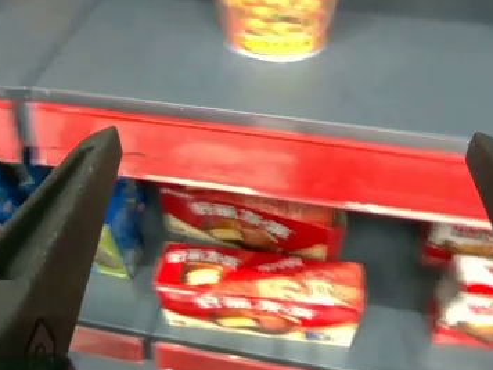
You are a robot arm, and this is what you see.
What is the longest dimension of the cup noodle at (277, 295)? Answer in a sentence. -> I make the cup noodle at (277, 295) about 0.244 m.
Compute the depth of the cup noodle at (277, 295) in camera coordinates. Tell me briefly. -> Roughly 0.522 m.
